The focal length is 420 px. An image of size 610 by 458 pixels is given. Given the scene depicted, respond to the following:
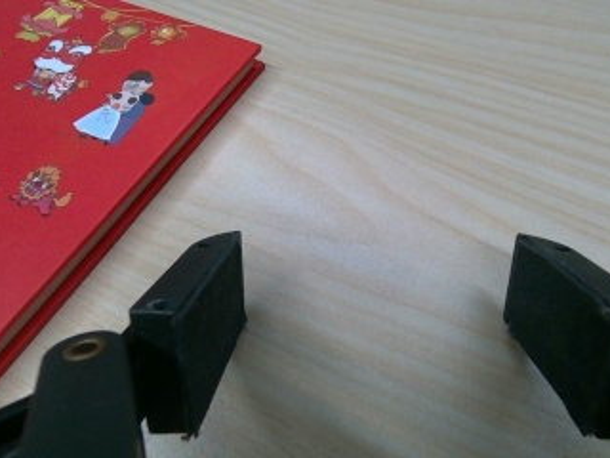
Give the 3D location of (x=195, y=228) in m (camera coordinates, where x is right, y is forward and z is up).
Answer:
(-0.031, 0.121, 0.000)

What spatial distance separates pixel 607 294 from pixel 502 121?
8.9 cm

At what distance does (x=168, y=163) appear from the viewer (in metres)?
0.13

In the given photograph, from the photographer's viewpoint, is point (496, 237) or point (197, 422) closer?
point (197, 422)

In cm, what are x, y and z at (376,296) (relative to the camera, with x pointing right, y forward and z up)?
(1.9, 10.7, -1.8)

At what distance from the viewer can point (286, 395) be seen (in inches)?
3.78

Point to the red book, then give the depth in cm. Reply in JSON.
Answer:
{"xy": [37, 144], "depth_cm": 12.6}

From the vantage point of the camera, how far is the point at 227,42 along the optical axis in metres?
0.15

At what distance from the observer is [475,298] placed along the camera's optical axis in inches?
4.13

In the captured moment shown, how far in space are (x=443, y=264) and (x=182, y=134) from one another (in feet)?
0.28

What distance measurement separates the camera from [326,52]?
0.16m

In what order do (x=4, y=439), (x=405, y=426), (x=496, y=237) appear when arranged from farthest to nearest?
(x=496, y=237)
(x=405, y=426)
(x=4, y=439)

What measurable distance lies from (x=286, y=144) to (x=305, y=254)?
0.135ft

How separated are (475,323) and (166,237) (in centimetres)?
8.7

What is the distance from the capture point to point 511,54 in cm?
15.3

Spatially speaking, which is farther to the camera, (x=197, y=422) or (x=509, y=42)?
(x=509, y=42)

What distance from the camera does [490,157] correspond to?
5.05 inches

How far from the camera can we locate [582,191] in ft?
0.39
